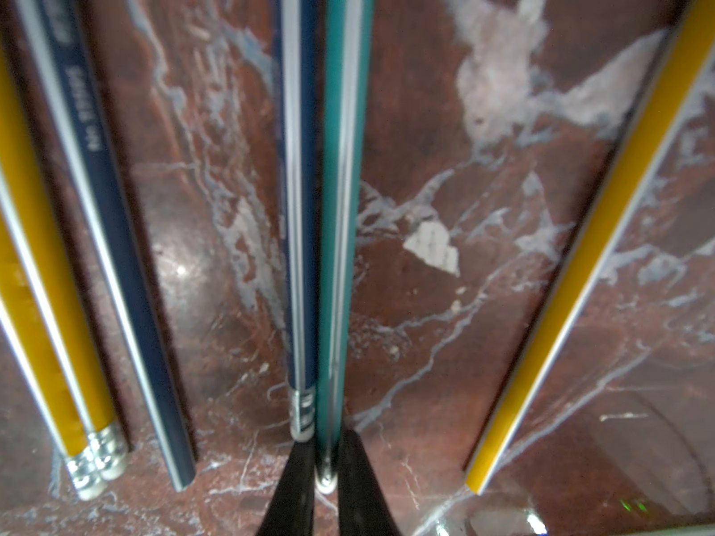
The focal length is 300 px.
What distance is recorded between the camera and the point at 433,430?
103 millimetres

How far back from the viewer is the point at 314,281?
0.066 m

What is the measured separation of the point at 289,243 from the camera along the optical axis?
0.060 m

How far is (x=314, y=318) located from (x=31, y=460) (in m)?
0.098

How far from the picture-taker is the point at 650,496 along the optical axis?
146mm

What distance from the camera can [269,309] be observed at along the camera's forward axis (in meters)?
0.072

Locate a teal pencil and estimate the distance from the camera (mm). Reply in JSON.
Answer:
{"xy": [340, 232], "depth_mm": 60}

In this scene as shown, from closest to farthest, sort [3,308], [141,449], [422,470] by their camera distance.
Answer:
1. [3,308]
2. [141,449]
3. [422,470]

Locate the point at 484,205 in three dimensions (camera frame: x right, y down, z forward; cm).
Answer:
(2.8, -1.3, 7.1)

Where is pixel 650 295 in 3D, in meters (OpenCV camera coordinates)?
(0.080, 0.007, 0.092)

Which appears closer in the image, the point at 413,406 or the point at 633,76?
the point at 633,76

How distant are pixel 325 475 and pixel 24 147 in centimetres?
10.3

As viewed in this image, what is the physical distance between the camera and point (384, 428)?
3.87 inches

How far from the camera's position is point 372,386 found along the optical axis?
0.089m

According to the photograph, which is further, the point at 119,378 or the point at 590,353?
the point at 590,353

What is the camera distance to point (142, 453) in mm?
85

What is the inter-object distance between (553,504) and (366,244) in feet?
0.475

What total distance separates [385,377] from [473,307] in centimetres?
3.0
